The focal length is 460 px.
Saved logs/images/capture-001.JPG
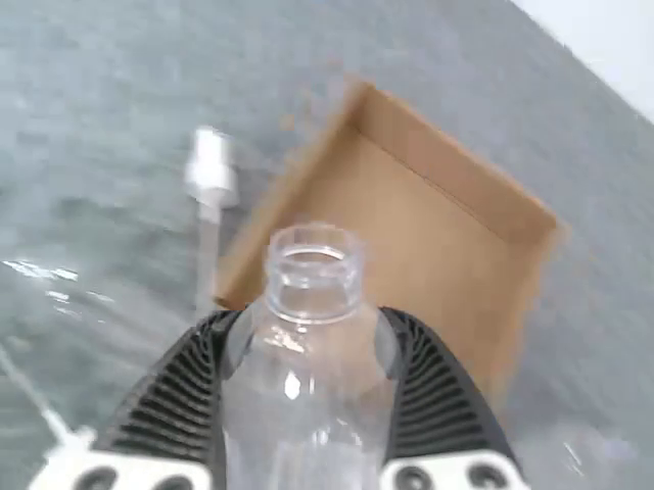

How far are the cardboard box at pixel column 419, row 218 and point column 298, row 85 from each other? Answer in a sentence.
It's about 143 mm.

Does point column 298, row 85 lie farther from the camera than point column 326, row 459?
Yes

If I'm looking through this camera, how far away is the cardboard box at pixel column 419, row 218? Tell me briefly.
365 mm, roughly.

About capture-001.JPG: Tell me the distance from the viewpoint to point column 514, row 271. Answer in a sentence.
I'd say 359 mm.

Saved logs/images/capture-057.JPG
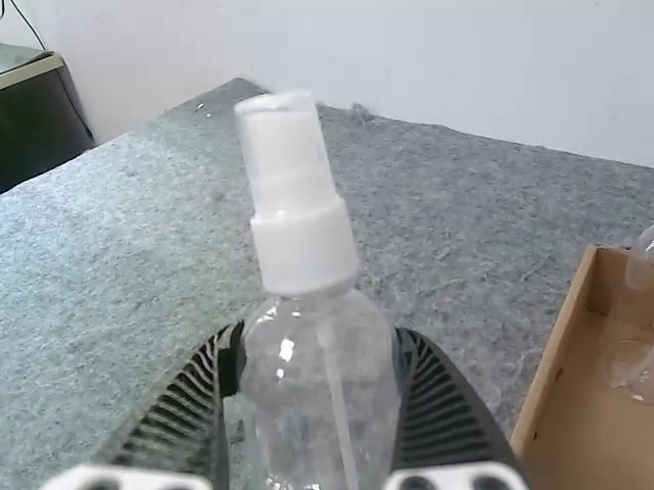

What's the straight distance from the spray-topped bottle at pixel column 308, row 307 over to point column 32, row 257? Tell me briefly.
approx 427 mm

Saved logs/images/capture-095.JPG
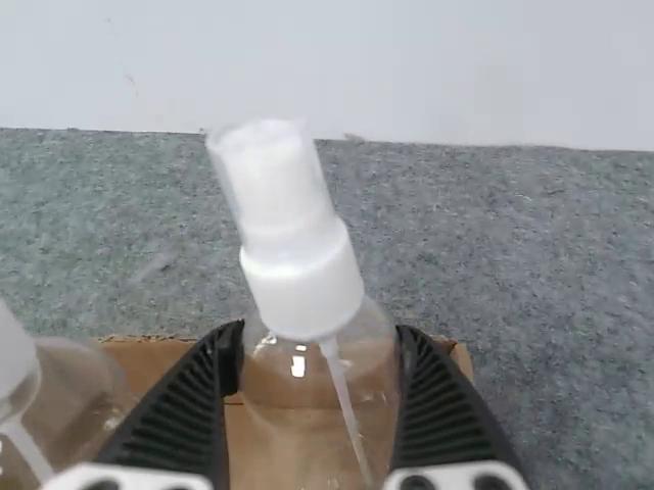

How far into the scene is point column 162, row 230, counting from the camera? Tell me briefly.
Somewhere near 280 mm.

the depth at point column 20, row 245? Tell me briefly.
About 275 mm.

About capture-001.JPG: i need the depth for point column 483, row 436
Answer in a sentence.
Its depth is about 83 mm.

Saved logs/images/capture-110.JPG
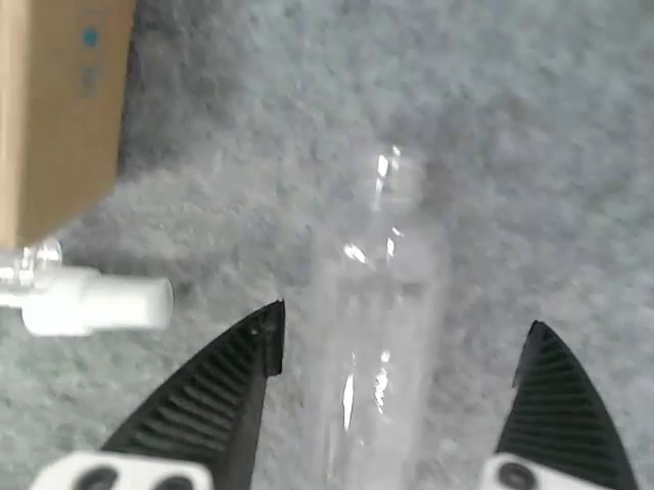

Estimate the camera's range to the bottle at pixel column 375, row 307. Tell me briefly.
Approximately 178 mm.

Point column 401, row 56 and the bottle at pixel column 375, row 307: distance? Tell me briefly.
90 mm

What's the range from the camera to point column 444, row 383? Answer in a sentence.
That's 192 mm.

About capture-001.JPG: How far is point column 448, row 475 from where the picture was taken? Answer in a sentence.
Point column 448, row 475 sits about 77 mm away.

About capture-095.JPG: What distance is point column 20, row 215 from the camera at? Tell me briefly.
Maybe 288 mm.

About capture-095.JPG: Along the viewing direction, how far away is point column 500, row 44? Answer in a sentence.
It's 251 mm away.

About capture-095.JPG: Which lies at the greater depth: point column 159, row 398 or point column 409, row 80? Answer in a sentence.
Point column 409, row 80, it's more distant.

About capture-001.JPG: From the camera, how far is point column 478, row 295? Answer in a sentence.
It's roughly 355 mm from the lens.

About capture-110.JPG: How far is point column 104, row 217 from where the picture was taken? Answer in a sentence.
Its depth is about 162 mm.

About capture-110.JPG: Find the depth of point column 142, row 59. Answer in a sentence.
The depth is 143 mm.

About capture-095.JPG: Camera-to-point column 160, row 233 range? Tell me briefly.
Close to 279 mm.

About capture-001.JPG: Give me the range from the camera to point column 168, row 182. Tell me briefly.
About 319 mm from the camera.

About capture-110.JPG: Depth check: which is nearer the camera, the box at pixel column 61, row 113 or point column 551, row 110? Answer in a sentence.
The nearer one is the box at pixel column 61, row 113.

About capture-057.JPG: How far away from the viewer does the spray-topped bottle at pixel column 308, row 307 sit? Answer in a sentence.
Its depth is about 115 mm.

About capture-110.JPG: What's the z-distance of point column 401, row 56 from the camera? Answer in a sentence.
It's about 145 mm away.

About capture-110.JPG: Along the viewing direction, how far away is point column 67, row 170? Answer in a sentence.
Point column 67, row 170 sits about 121 mm away.

